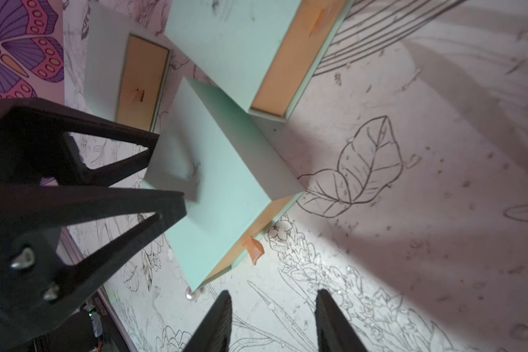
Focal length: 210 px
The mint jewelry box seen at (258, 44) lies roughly 0.11 m from the fingertips.
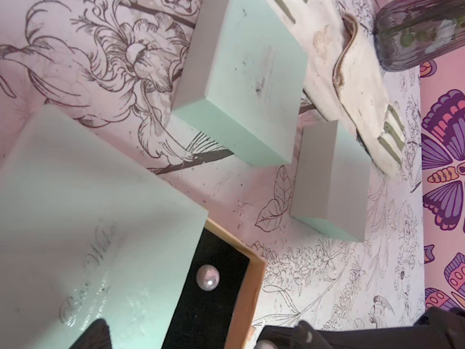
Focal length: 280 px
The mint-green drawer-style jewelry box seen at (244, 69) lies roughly 0.15 m from the fingertips.
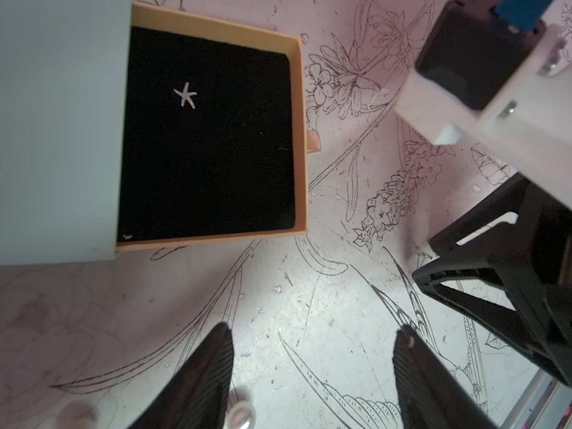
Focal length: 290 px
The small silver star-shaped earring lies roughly 0.11 m from the fingertips.
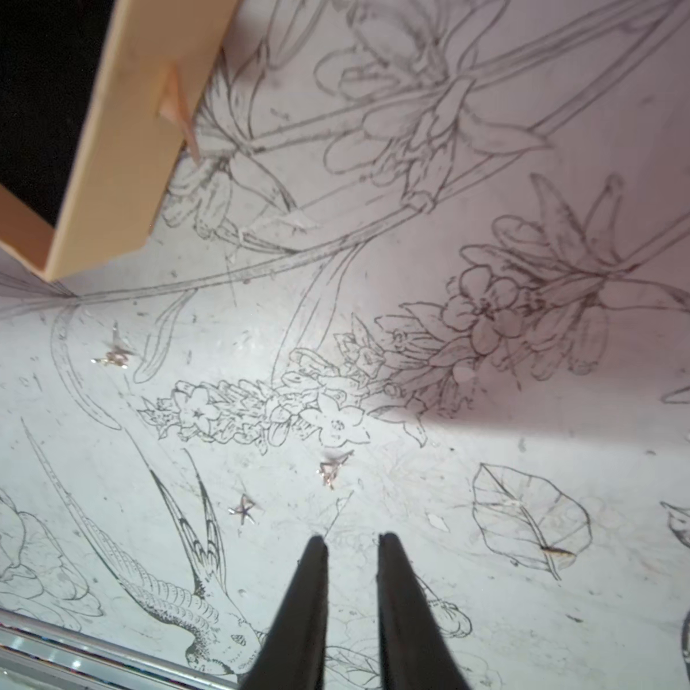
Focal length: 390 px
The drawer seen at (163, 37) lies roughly 0.11 m from the fingertips.
